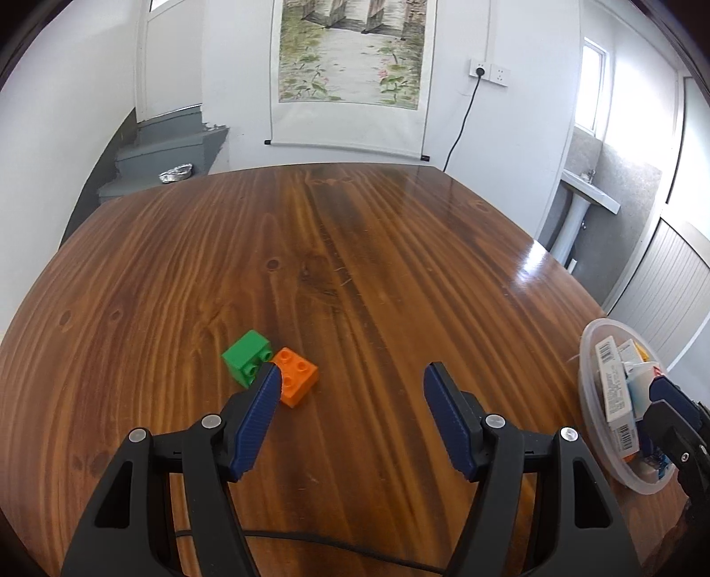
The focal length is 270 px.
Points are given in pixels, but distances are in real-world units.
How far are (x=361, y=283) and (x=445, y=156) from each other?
3.370 ft

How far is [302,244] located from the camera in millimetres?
342

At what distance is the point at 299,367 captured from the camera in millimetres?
185

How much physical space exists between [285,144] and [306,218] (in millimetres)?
1025

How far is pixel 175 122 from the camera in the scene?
1187 mm

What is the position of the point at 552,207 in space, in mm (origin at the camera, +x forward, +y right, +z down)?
(1666, 1620, -714)

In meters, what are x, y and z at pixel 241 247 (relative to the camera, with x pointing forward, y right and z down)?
(0.332, -0.142, -0.064)

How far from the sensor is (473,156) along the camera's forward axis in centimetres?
98.5

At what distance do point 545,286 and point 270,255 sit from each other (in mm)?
377

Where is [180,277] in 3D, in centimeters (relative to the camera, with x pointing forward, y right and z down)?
(28.1, -20.3, -2.2)

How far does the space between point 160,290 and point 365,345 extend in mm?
242

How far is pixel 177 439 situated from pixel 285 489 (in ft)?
0.354

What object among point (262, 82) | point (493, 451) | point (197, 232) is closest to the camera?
point (493, 451)

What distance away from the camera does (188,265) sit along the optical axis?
299 mm

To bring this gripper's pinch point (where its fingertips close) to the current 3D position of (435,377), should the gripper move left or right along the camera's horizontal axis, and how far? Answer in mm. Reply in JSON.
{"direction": "right", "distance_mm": 34}

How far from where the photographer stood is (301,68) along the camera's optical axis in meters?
0.897

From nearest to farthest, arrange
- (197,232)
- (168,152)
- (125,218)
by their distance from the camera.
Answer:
(197,232), (125,218), (168,152)

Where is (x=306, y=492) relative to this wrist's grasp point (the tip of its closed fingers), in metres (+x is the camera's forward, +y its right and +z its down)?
(0.009, -0.028, 0.089)

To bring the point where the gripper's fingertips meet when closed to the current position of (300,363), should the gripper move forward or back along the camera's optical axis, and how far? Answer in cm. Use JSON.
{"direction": "forward", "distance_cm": 5.7}

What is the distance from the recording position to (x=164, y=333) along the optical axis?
8.62 inches

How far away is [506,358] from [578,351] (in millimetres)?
119

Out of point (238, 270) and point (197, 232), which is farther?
point (197, 232)

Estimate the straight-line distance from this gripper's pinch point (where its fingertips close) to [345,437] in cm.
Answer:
7.4

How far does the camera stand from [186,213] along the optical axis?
1.343 ft

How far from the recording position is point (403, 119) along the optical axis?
972 mm

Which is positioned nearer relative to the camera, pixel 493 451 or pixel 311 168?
pixel 493 451
